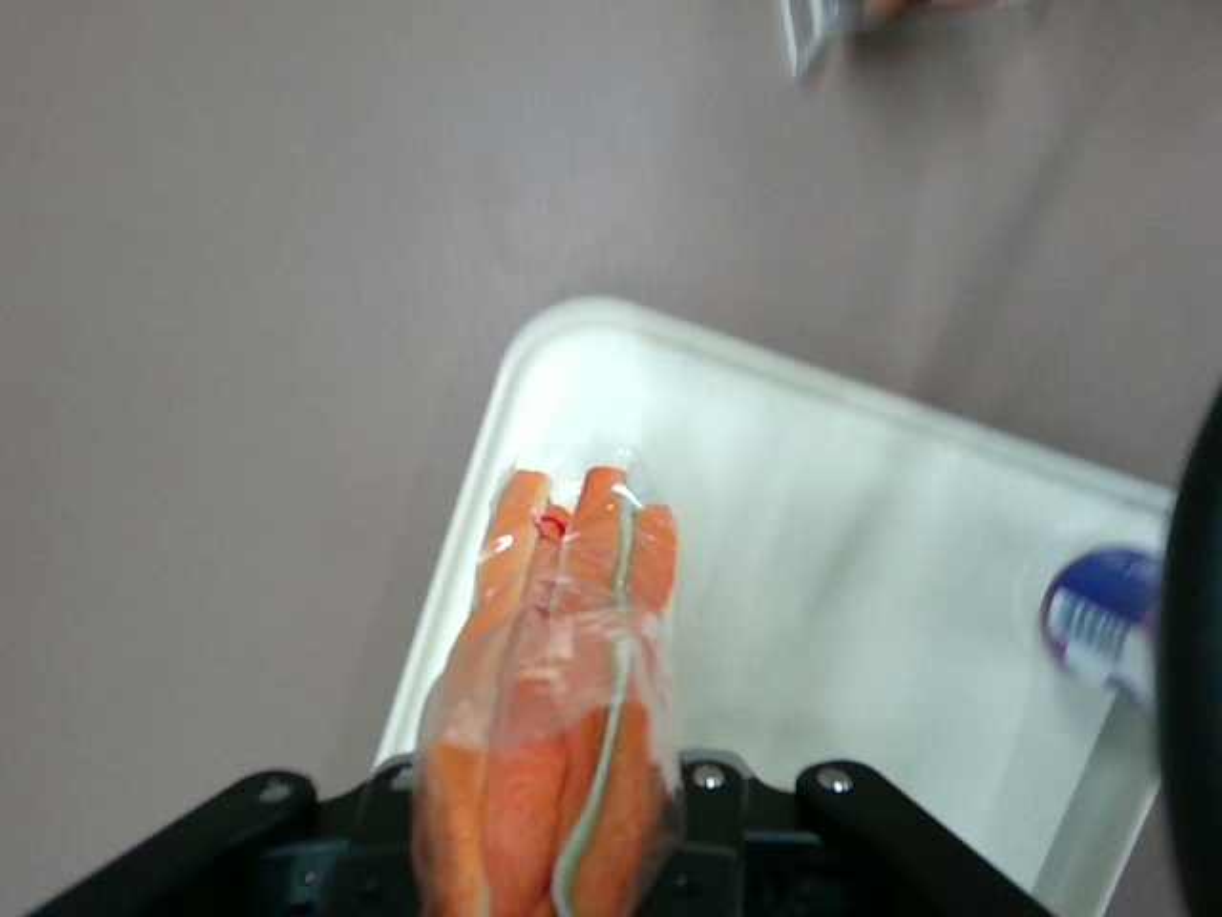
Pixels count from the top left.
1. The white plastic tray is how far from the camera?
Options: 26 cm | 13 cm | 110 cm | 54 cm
26 cm
